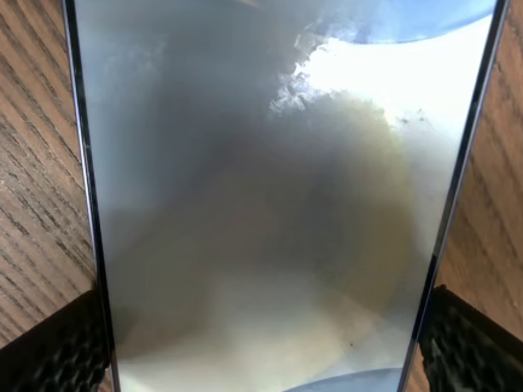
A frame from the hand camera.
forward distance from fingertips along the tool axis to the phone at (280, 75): 0.6 cm
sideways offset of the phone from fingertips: 0.6 cm right
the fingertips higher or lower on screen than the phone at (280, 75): lower
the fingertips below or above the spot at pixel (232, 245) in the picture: below
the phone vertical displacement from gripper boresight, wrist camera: 5.6 cm up
